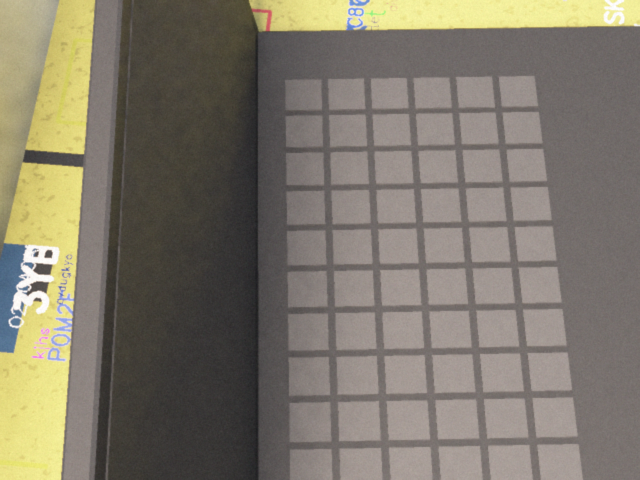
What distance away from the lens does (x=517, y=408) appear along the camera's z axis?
1.666 ft

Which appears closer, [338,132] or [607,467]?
[607,467]

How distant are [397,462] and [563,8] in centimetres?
24.2

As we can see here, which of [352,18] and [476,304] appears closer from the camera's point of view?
[476,304]

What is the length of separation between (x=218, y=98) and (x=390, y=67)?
0.411 ft

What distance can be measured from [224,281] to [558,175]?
0.563 feet

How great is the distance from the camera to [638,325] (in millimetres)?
526

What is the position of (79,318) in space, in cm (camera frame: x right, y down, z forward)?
(-5.8, 1.9, 31.5)

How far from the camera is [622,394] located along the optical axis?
512 mm

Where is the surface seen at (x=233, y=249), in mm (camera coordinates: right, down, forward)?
(-32, 4, 484)

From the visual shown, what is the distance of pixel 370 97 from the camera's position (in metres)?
0.576

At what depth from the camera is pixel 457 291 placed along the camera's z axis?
0.531 metres

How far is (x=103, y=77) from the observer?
13.68 inches

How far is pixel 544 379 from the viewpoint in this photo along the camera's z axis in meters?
0.513

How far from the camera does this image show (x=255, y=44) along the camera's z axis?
58.2cm

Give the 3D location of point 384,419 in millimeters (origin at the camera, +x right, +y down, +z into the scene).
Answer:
(25, 70, 506)

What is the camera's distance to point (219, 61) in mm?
490

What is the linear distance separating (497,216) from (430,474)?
0.116m

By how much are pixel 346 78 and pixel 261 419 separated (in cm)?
16.4

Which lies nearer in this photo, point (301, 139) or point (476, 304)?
point (476, 304)

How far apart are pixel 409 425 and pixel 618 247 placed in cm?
11.9

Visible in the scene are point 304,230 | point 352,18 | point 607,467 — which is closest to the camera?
point 607,467

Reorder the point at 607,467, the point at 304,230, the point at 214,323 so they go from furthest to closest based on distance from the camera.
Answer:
1. the point at 304,230
2. the point at 607,467
3. the point at 214,323
